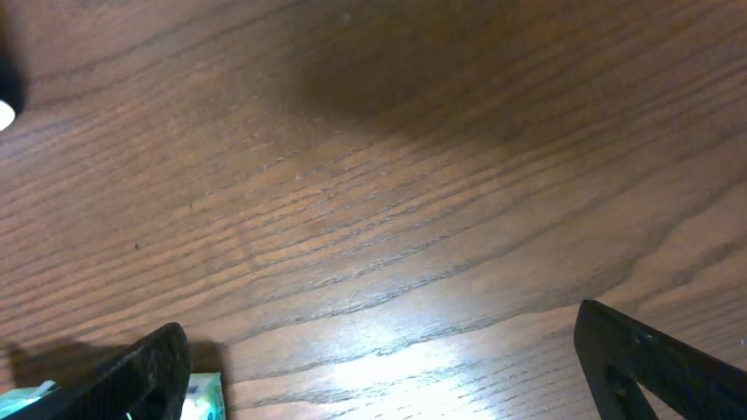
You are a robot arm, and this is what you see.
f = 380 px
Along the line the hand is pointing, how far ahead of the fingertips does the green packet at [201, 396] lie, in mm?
54 mm.
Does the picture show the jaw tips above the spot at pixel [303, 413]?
Yes.
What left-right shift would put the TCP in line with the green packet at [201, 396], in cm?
Left: 8.1 cm.
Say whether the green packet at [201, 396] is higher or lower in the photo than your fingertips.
Lower.
